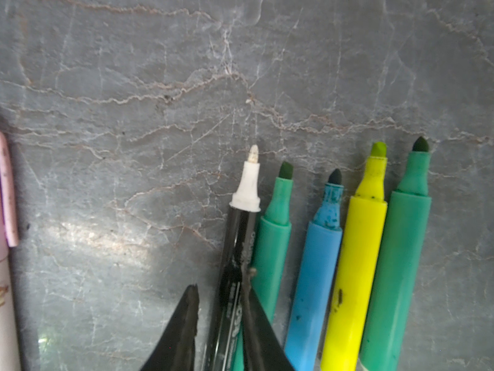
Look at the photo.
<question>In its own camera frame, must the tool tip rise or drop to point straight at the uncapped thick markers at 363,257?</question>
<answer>up</answer>
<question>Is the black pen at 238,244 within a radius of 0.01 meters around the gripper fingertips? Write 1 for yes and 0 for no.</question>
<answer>0</answer>
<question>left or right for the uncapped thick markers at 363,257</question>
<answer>right</answer>
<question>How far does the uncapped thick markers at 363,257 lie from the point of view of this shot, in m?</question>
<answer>0.100</answer>
